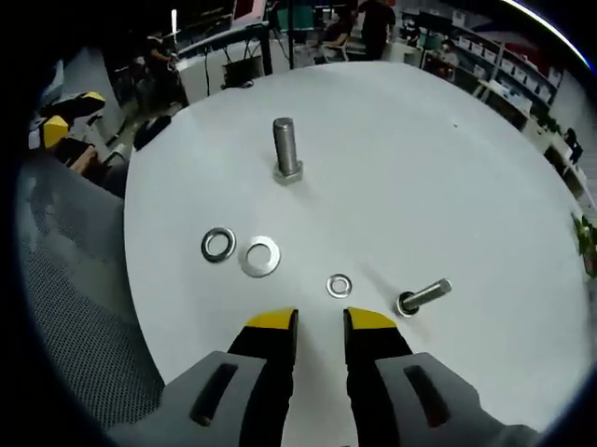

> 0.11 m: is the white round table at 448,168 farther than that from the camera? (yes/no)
Yes
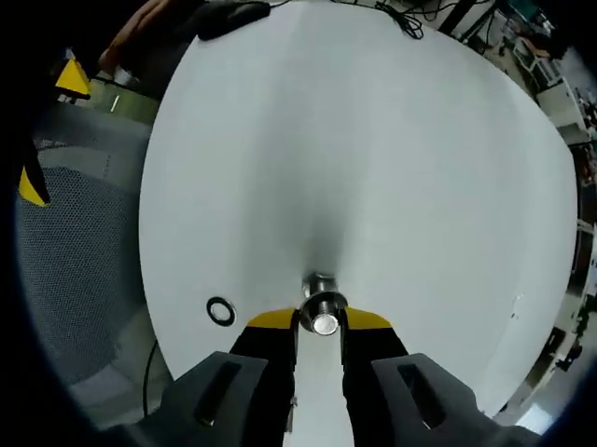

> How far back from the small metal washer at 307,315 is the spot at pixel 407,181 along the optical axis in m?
My estimate is 0.050 m.
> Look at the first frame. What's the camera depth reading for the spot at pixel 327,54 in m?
1.716 m or so.
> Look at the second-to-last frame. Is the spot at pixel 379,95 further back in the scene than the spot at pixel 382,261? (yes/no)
Yes
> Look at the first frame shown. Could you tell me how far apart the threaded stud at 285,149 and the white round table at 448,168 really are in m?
About 0.222 m apart.
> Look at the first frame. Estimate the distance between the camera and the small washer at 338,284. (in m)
0.147 m from the camera.
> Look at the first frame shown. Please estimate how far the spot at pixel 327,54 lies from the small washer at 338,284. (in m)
Best guess: 2.591 m.
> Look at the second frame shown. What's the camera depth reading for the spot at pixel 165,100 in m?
Its depth is about 0.169 m.
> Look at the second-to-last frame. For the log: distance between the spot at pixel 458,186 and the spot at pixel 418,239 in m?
Best guess: 0.118 m.
